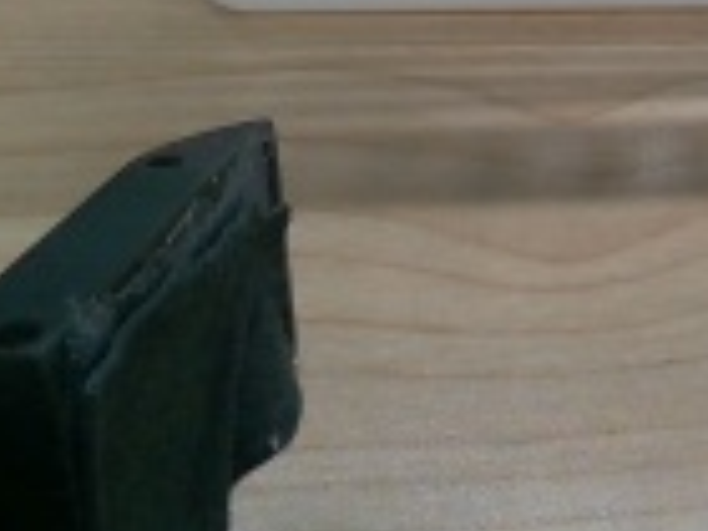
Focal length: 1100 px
How much more distant from the viewpoint is pixel [568, 149] than pixel [103, 214]? I need it in meters. Return JSON.
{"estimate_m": 0.068}
What's nearer the camera in this picture, pixel [7, 58] or pixel [462, 477]? Return JSON.
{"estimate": "pixel [462, 477]"}
How far is pixel [644, 37] from where the picture was taken? I need it in meters. Return JSON.
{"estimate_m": 0.164}
How far apart are pixel [568, 149] and pixel [103, 214] in real space, point to point? I need it in meters. Return JSON.
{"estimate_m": 0.084}
what depth is pixel [402, 159] at
I need it in meters. Return JSON.
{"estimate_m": 0.154}
Tell me how far into the scene pixel [184, 128] sits, measured from the camera. I need it in meters. Return JSON.
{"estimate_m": 0.162}
Please give distance of pixel [184, 128] from pixel [462, 477]. I need it in meters. Return JSON.
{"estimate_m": 0.066}
